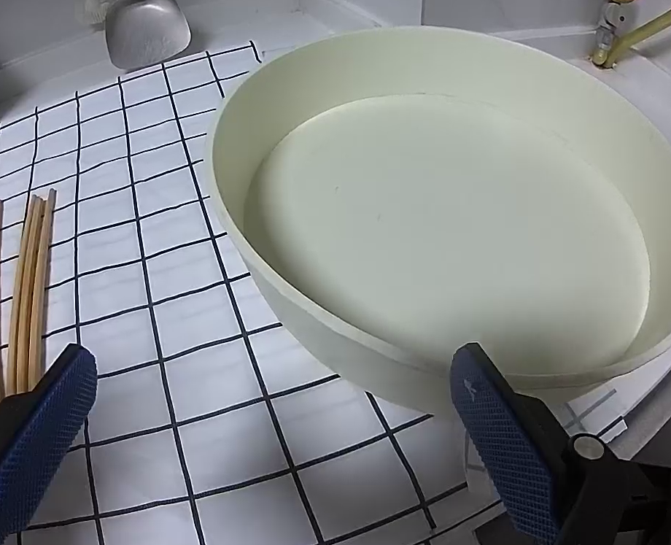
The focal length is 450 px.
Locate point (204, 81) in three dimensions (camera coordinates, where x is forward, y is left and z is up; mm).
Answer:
(388, 122, 183)

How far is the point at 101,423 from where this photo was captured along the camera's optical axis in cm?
19.4

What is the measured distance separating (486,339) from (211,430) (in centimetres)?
13.7

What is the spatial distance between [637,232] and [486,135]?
0.429 feet

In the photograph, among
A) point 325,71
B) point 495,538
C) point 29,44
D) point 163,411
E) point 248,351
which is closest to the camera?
point 495,538

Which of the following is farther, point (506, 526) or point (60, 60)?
point (60, 60)

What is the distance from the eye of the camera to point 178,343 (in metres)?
0.227

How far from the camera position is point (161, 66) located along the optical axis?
39.1 centimetres

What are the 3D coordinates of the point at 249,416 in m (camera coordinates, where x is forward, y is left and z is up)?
(0.203, 0.039, -0.069)

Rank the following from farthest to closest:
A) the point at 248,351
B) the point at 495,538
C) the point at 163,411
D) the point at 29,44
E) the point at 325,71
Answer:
the point at 29,44 > the point at 325,71 > the point at 248,351 > the point at 163,411 > the point at 495,538

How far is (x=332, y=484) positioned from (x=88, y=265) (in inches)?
7.93

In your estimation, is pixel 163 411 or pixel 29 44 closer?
pixel 163 411

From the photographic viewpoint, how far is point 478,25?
0.385 m

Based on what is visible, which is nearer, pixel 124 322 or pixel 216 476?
pixel 216 476

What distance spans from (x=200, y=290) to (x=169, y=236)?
0.172 ft

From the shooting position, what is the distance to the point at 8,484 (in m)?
0.057

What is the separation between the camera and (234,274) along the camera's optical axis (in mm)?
256

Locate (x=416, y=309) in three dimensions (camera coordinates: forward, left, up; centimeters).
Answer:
(21.8, -4.0, -1.8)

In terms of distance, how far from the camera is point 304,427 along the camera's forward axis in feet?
0.658

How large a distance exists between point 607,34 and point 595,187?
29.4 centimetres

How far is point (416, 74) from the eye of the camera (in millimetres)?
327

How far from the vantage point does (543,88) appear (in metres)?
0.302

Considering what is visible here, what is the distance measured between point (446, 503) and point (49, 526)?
183mm
